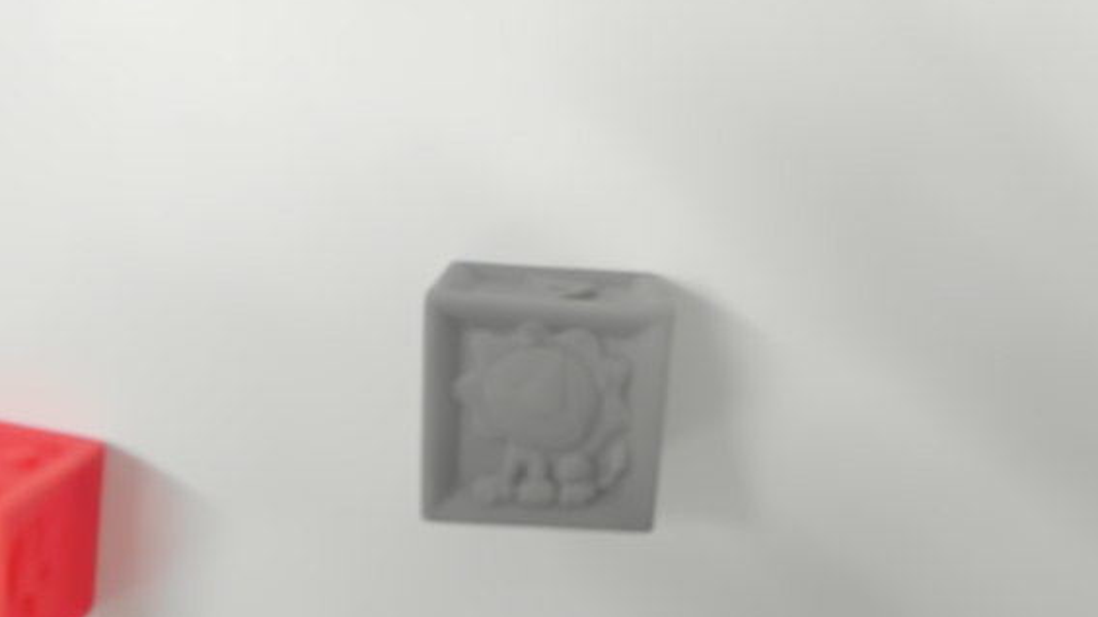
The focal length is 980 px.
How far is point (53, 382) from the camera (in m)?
0.27
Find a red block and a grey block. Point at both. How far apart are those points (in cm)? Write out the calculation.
Red block: pixel (16, 487), depth ≈ 24.1 cm
Grey block: pixel (544, 357), depth ≈ 21.8 cm
Offset across the image ≈ 13.2 cm
Depth offset = 24.1 - 21.8 = 2.3 cm
Straight-line distance = √(offset across the image² + depth offset²) = √(13.2² + 2.3²) = 13.4 cm
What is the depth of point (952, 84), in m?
0.25
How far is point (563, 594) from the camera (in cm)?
29.0
